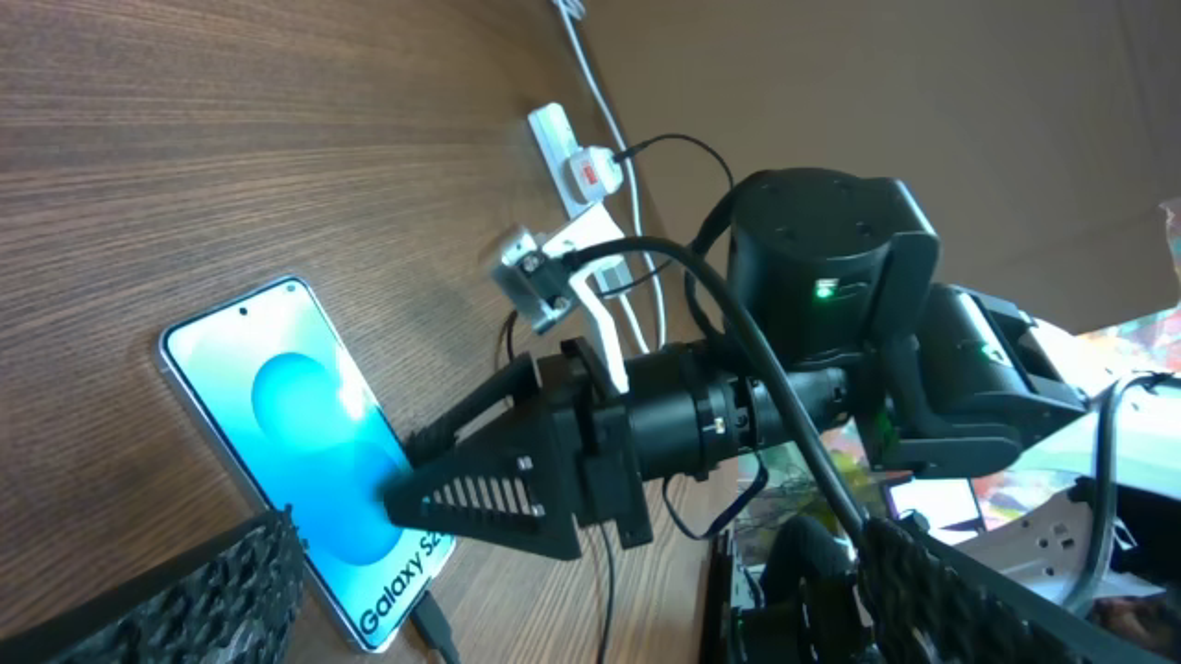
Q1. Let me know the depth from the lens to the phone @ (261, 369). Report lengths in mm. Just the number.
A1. 226

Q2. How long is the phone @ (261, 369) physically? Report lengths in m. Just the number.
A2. 0.144

